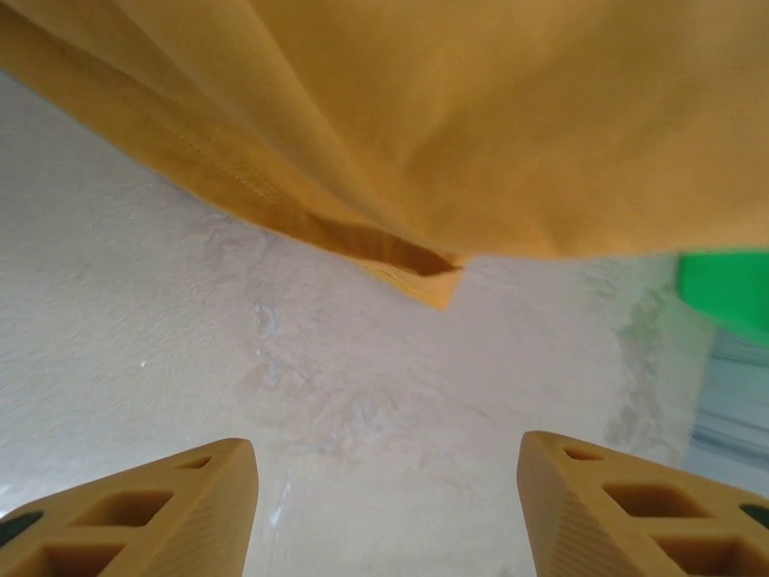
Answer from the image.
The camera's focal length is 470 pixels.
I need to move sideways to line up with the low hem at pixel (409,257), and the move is 12 mm to the right.
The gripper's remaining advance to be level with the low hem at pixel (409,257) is 137 mm.
